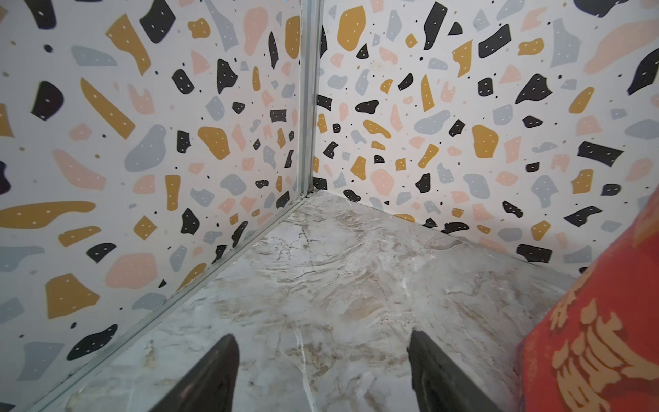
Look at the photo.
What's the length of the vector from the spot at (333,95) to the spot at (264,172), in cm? About 22.3 cm, straight-line.
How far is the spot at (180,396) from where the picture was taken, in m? The camera is 0.064 m from the spot at (180,396).
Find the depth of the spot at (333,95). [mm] The camera is 518 mm from the spot at (333,95).
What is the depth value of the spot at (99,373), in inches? 9.5 in or so.
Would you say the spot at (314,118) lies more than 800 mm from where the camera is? nope
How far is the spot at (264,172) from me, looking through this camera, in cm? That's 49.8 cm.
